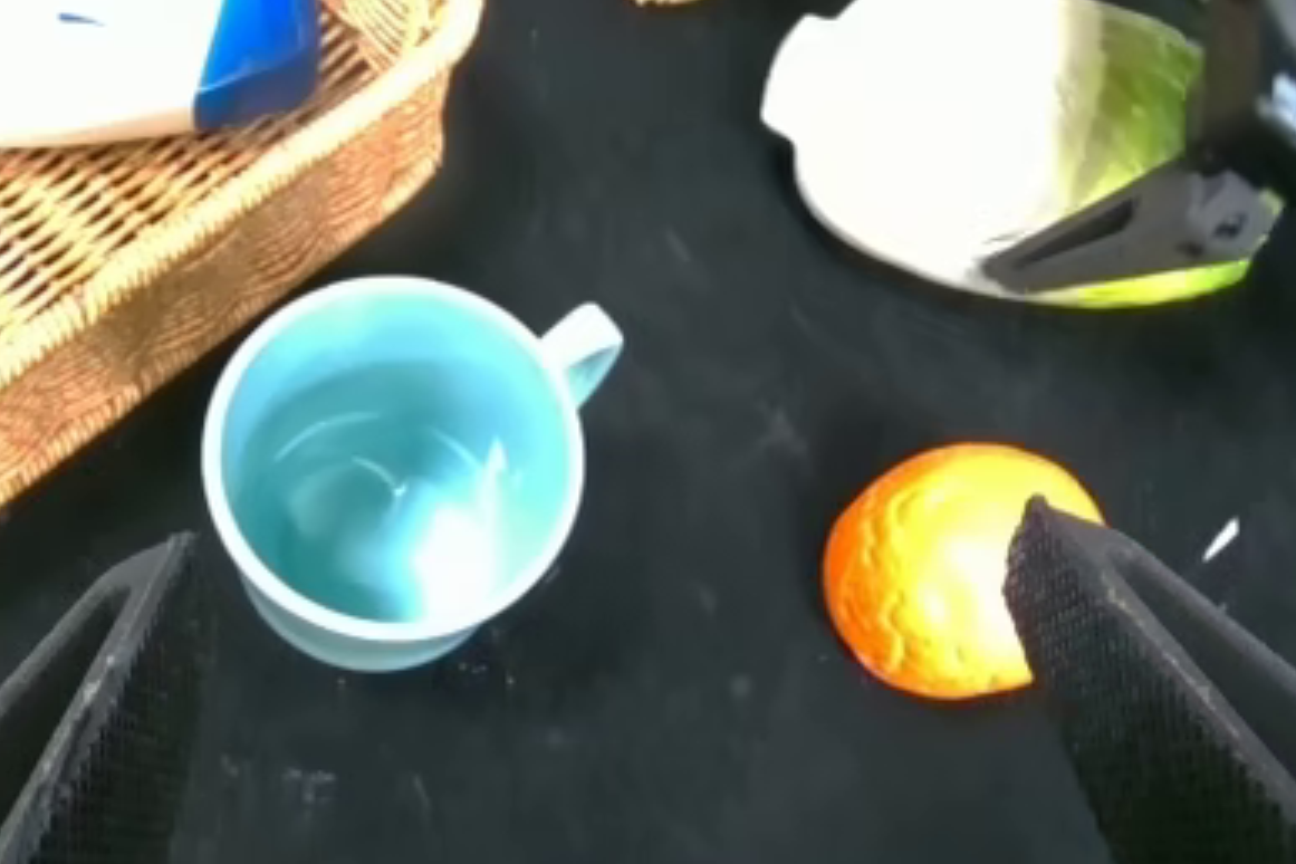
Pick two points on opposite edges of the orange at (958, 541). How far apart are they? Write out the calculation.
Real span ≈ 7.0 cm
Edge pixels: (897, 683), (1000, 447)
Span in the image = √((1000 − 897)² + (683 − 447)²) = 257 px
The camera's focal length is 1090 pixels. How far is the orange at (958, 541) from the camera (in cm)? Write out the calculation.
Depth = focal length × real span ÷ span in the image = 1090 × 7.0 ÷ 257 = 29.7 cm
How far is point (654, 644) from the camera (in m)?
0.326
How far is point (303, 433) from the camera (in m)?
0.281
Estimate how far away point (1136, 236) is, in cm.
28.4
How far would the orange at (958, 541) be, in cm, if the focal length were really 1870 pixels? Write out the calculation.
Depth = focal length × real span ÷ span in the image = 1870 × 7.0 ÷ 257 = 50.9 cm
